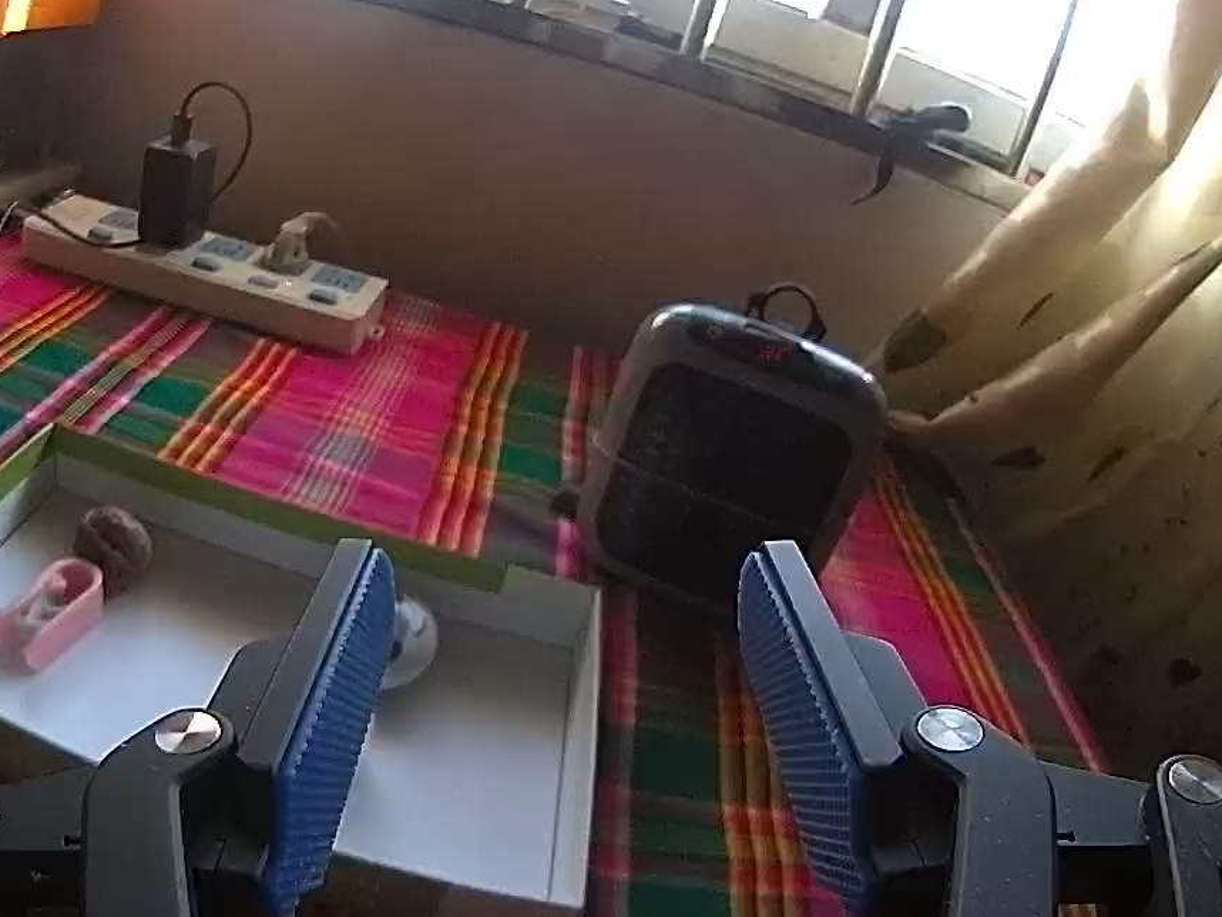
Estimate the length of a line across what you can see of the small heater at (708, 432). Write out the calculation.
True size ≈ 11.3 cm
Edge pixels: (612, 396), (859, 489)
Size in the image = √((859 - 612)² + (489 - 396)²) = 264 px
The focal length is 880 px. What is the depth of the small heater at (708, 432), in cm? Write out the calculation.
Distance from the camera = focal length · true size / size in the image = 880 · 11.3 / 264 = 37.7 cm
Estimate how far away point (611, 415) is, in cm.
38.2
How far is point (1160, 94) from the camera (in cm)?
48.6
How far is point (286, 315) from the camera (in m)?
0.52
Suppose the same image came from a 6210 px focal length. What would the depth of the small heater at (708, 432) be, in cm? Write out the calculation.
Distance from the camera = focal length · true size / size in the image = 6210 · 11.3 / 264 = 265.8 cm
